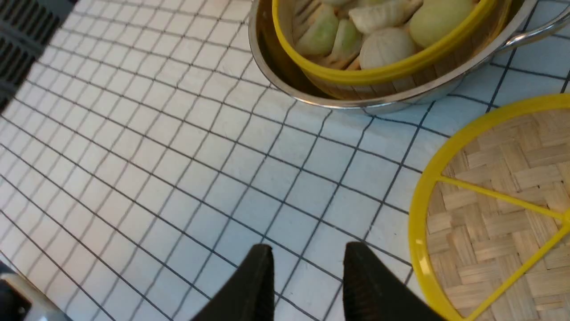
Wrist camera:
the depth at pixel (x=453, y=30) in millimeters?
327 millimeters
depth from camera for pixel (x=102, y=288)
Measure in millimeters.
492 millimeters
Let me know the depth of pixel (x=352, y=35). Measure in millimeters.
407 millimeters
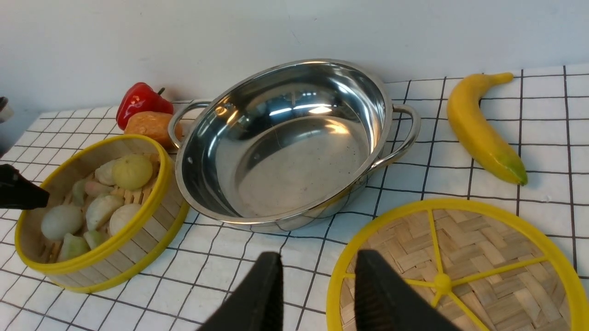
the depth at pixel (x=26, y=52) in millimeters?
784 millimeters
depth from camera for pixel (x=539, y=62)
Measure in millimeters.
541 millimeters
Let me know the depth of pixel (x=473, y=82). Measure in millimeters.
523 millimeters
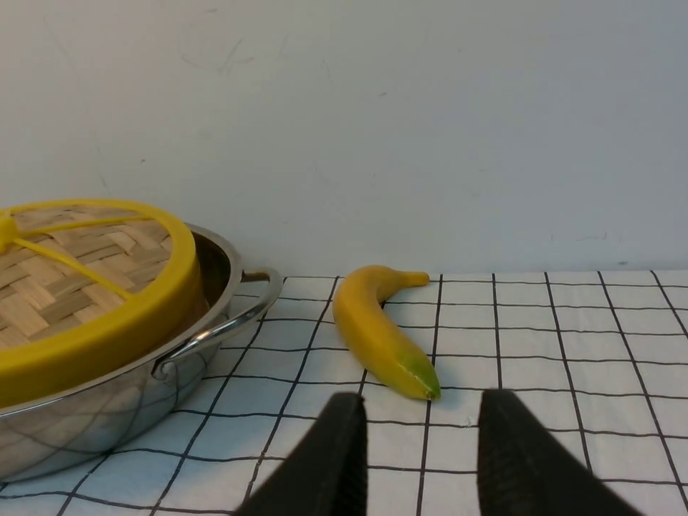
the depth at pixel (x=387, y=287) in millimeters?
548 millimeters
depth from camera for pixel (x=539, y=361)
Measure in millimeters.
456 millimeters
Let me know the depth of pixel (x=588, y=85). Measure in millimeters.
511 millimeters
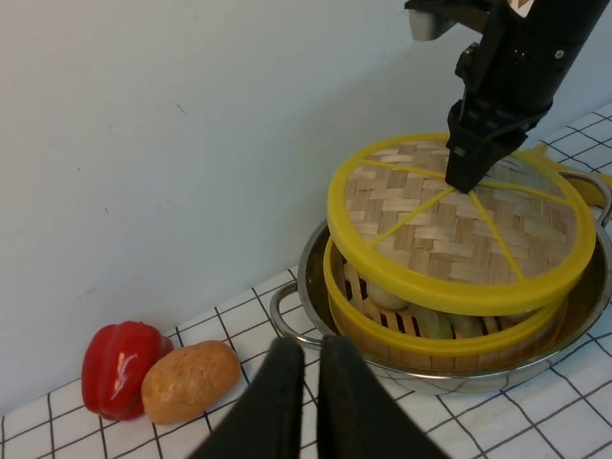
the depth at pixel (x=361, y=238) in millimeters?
462 millimeters
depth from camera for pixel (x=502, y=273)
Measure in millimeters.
439 millimeters
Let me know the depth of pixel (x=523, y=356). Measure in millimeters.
465 millimeters
